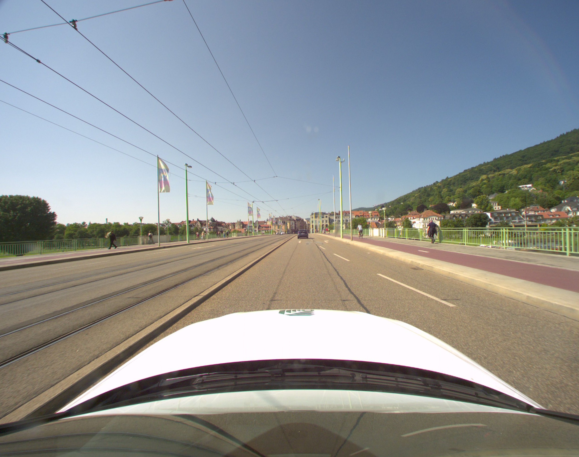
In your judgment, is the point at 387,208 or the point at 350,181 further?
the point at 387,208

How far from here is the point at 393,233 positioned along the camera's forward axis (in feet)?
77.1

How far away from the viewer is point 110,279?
6.92 meters

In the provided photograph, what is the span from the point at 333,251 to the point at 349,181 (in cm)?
1098

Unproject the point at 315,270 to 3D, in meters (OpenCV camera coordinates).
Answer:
(0.81, 1.56, 7.87)

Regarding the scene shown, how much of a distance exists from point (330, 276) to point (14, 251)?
74.3 feet

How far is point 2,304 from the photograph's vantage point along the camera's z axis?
4683mm

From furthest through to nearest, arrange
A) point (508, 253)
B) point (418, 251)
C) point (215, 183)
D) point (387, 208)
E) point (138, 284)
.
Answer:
1. point (387, 208)
2. point (215, 183)
3. point (418, 251)
4. point (508, 253)
5. point (138, 284)

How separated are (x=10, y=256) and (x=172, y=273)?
1733cm

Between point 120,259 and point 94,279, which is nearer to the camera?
point 94,279

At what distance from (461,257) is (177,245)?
27.1 m

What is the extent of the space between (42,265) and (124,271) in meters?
9.18

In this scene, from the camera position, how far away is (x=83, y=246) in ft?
66.0

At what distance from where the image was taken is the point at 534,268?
6.17 meters

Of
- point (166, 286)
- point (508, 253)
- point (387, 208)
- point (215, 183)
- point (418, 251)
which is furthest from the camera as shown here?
point (387, 208)

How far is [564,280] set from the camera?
16.1 ft

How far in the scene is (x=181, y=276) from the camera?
7.00 m

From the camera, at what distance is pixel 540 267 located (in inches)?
245

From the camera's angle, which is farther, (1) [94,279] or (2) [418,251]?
(2) [418,251]

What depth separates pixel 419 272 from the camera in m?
7.17

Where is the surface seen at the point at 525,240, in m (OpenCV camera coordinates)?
(10.05, 0.59, 9.40)

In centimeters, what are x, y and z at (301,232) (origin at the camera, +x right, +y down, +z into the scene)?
(121, 86, 3397)

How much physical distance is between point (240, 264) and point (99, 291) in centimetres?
448
